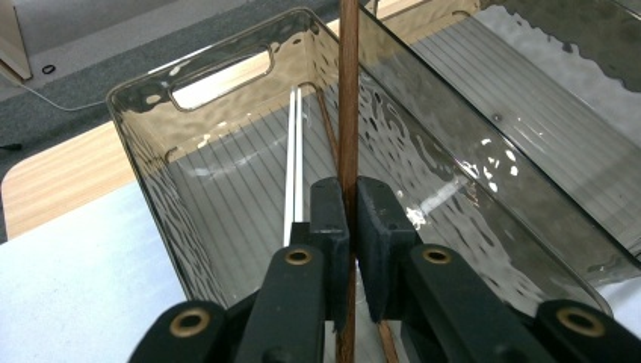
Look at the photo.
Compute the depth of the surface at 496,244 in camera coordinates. 18.3 centimetres
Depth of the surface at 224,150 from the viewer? 27.7 centimetres
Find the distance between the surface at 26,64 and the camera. 132.3 centimetres
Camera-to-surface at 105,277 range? 23.3 centimetres
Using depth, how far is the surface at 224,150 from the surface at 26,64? 159.1 centimetres
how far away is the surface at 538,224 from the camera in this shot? 18.7 centimetres
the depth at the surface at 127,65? 131.0 centimetres
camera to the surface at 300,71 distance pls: 29.2 centimetres
